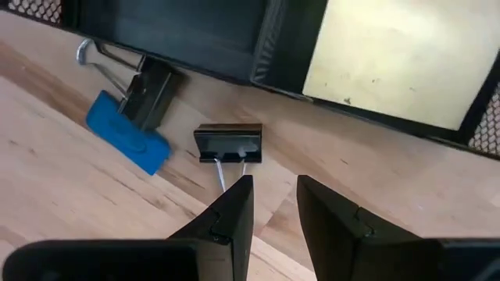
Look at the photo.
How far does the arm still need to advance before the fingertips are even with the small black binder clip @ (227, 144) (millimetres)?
20 millimetres

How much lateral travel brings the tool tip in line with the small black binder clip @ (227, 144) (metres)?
0.023 metres left

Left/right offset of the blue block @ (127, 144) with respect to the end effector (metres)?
0.077 metres left

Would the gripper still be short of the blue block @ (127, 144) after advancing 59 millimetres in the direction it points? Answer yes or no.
no

